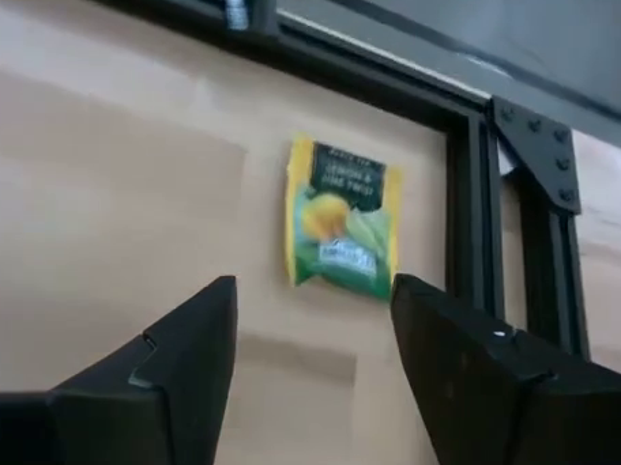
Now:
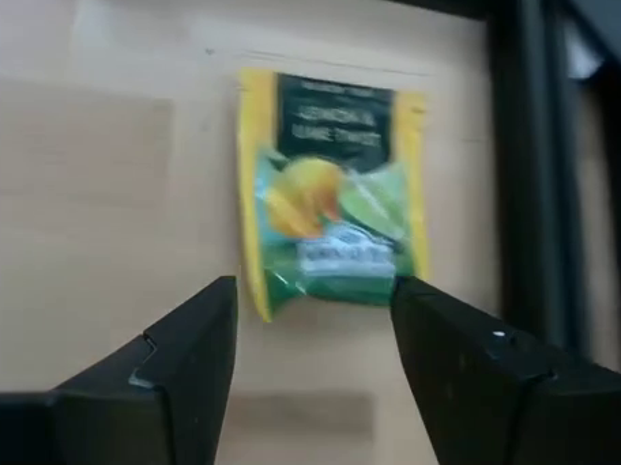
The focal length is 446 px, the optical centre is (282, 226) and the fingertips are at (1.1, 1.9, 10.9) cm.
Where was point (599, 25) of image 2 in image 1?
[515, 146]
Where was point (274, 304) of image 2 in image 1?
[299, 278]
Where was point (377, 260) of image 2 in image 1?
[366, 264]
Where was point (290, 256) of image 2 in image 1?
[313, 250]
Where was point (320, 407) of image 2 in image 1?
[318, 359]
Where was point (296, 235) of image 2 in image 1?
[317, 239]
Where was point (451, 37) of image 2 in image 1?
[424, 139]
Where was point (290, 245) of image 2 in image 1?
[313, 244]
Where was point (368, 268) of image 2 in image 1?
[360, 268]
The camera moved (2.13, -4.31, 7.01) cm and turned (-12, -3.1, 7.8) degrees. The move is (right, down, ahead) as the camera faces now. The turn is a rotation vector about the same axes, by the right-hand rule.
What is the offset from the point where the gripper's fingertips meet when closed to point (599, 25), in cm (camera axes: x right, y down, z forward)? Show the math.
Same point in image 1: (515, 146)
Lens distortion: small
Without the rotation = (515, 146) rotated by (12, 3.1, -7.8) degrees = (544, 3)
Shift in x = 544 - 599 = -55 px
Pixels from centre = 544 - 282 = 262 px
Depth = (focal length * move right - pixels from centre * move ahead) / shift = (446 * 2.13 - 262 * 7.01) / (-55) = (949.98 - 1836.62) / (-55) = -886.64 / (-55) = 16.1 cm
Right of the camera ≈ 11.6 cm
Down from the camera ≈ -7.4 cm
Offset = (right, down, depth) - fingertips = (11.6, -7.4, 16.1) - (1.1, 1.9, 10.9) = (10.5, -9.3, 5.2) cm
Between the fingers? no
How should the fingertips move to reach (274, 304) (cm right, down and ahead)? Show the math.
Same point in image 1: (299, 278)
Lens distortion: small
Without the rotation = (299, 278) rotated by (12, 3.1, -7.8) degrees = (324, 180)
Shift in y = 180 - 304 = -124 px
Pixels from centre = 180 - 226 = -46 px
Depth = (focal length * move down - pixels from centre * move ahead) / shift = (446 * (-4.31) - (-46) * 7.01) / (-124) = (-1922.26 - (-322.46)) / (-124) = -1599.8 / (-124) = 12.9 cm
Right of the camera = (x - centre x) * depth / focal length = (274 - 282) * 12.9 / 446 = -0.2 cm
Down from the camera = (y - centre y) * depth / focal length = (304 - 226) * 12.9 / 446 = 2.3 cm
Offset = (right, down, depth) - fingertips = (-0.2, 2.3, 12.9) - (1.1, 1.9, 10.9) = (-1.3, 0.4, 2.0) cm
Between the fingers? no
